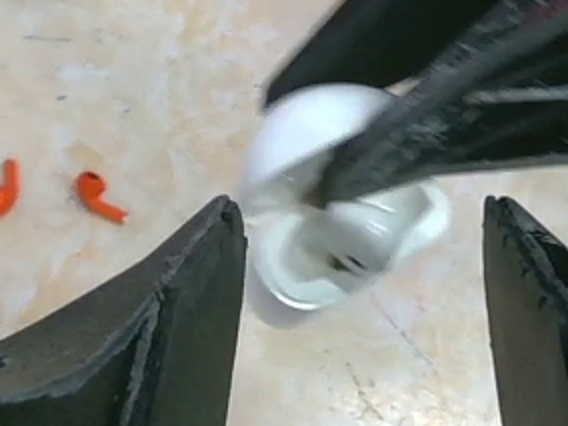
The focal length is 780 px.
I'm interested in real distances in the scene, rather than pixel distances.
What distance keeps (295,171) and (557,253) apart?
5.7 cm

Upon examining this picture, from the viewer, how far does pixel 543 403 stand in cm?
9.7

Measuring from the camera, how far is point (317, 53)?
16.5 cm

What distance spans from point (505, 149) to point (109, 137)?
29.2cm

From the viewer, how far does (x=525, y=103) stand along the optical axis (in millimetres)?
167

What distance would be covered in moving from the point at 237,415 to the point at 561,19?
11.44 inches

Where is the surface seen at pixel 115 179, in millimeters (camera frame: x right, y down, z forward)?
(-87, -19, 419)

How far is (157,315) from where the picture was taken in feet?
0.309

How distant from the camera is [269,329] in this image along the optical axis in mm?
406

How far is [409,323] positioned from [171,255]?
0.324 m

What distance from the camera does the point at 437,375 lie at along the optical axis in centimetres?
41.7

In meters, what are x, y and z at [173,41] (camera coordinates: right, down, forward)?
(-0.065, -0.102, 0.461)

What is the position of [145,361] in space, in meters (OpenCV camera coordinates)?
(-0.014, 0.015, 0.085)

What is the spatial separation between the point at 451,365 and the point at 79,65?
261 mm

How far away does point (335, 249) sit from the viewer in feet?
0.515

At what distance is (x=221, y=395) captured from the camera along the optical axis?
5.00 inches

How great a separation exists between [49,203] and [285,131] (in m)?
0.279

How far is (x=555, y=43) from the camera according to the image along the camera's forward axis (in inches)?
6.13
